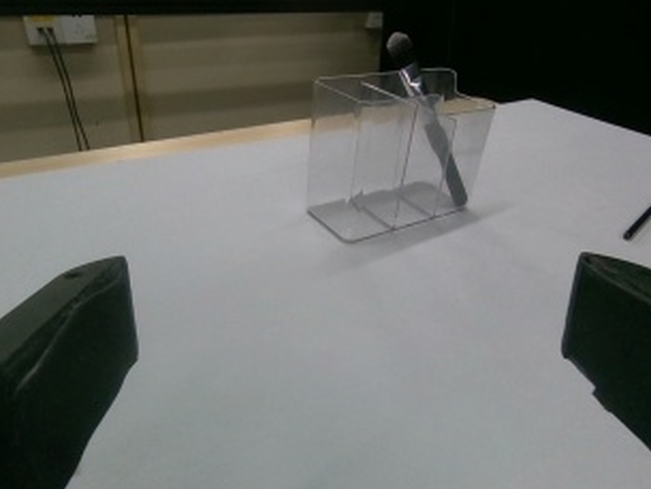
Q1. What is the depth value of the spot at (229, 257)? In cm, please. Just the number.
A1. 30

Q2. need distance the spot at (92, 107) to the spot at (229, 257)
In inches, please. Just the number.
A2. 51

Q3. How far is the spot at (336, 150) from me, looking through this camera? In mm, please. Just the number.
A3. 309

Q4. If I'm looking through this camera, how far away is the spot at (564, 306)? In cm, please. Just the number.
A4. 29

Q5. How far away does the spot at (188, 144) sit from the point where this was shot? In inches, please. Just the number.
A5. 21

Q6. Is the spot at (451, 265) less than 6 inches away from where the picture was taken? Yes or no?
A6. No

